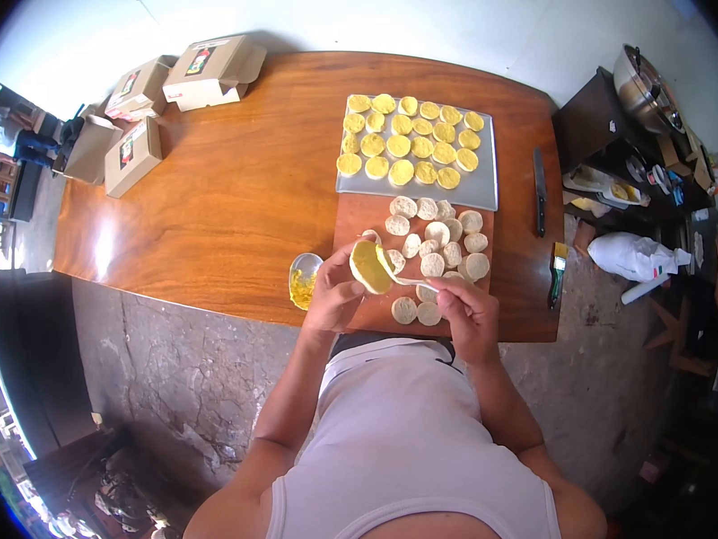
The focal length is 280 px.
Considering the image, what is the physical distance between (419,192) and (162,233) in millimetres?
798

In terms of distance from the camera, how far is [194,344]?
1508mm

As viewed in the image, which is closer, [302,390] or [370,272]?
[370,272]

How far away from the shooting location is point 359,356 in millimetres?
523

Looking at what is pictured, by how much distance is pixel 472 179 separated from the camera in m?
0.715

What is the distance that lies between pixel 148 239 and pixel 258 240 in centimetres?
42.3

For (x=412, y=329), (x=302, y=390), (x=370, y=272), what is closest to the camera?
(x=370, y=272)

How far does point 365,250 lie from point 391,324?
0.377 metres

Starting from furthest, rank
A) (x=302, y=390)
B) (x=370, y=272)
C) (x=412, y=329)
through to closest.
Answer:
(x=412, y=329) > (x=302, y=390) > (x=370, y=272)

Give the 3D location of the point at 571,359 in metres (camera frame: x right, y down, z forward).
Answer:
(1.420, 0.609, 1.369)

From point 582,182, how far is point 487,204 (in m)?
0.735

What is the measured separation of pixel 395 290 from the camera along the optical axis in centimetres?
69.0

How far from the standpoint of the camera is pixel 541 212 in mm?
687

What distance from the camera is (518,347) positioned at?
1.409 m

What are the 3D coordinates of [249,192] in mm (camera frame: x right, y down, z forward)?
(-315, -220, 731)

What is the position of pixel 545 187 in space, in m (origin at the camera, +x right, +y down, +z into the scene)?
(0.581, -0.255, 0.692)

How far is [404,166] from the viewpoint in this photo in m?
0.690

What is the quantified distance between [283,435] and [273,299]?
0.408 metres

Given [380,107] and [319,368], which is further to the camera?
[380,107]

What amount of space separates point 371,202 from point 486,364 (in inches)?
19.68

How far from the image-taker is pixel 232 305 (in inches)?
28.03

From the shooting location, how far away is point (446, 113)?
70.0cm

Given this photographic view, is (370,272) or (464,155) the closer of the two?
(370,272)
